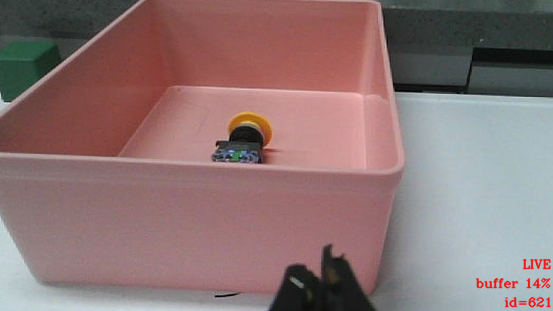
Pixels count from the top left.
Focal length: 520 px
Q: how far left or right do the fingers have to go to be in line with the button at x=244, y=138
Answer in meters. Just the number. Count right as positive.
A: -0.059
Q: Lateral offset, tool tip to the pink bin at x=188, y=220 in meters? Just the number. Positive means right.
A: -0.072
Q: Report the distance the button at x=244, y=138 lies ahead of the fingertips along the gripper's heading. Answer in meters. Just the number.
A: 0.311
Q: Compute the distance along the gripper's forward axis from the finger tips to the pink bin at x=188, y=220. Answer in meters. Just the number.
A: 0.163
